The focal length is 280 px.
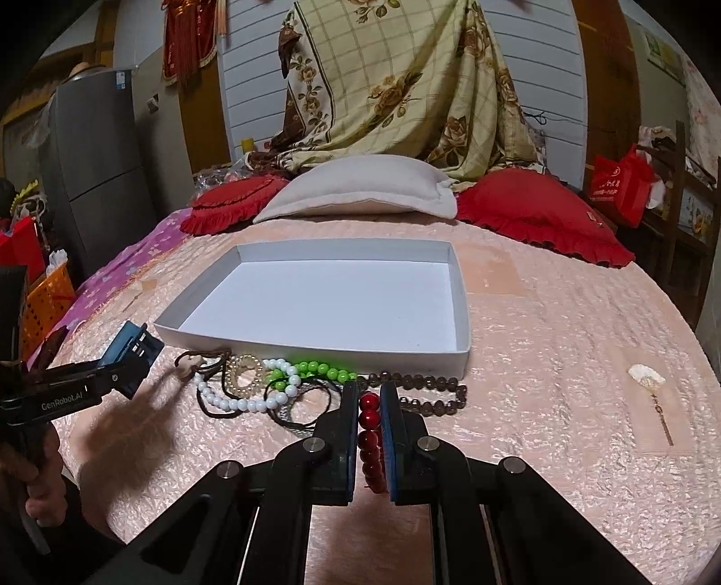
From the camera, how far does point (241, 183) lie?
0.633m

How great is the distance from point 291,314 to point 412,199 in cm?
30.8

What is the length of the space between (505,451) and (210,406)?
237 millimetres

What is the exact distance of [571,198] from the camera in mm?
394

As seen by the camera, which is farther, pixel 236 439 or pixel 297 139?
pixel 297 139

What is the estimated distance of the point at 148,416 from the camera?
7.68 inches

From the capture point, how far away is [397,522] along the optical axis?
0.131 meters

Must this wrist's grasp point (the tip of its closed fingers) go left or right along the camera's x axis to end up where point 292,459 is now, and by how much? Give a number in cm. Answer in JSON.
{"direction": "left", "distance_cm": 2.0}

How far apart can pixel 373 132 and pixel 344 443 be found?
1088mm

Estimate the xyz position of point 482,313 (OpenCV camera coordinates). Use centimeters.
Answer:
(12.5, -0.6, 27.3)

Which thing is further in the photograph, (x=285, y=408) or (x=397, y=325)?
(x=397, y=325)

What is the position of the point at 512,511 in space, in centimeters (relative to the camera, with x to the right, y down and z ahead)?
(3.5, 4.5, 4.7)

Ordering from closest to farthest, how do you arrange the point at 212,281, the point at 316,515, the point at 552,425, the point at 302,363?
the point at 316,515, the point at 552,425, the point at 302,363, the point at 212,281

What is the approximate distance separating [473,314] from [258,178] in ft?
2.159

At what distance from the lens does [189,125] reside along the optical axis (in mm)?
1055

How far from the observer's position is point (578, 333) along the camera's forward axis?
23.5 cm

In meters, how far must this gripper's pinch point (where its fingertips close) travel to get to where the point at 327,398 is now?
0.089

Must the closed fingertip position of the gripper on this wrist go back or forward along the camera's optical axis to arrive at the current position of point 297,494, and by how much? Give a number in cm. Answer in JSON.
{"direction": "back", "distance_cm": 7.5}

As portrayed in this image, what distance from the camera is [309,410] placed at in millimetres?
203

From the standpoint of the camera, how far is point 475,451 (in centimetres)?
16.2

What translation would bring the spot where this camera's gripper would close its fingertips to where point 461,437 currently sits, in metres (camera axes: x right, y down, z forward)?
(0.067, 0.045, 0.043)

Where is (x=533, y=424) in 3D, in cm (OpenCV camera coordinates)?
(12.7, 7.8, 16.8)

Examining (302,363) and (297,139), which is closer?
(302,363)

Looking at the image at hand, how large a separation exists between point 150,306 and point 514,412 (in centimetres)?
47.8

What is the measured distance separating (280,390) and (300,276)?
0.188 meters

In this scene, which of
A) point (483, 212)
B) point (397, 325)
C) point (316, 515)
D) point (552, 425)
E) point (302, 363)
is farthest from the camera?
point (483, 212)

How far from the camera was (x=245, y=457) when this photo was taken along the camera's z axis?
17.0 cm
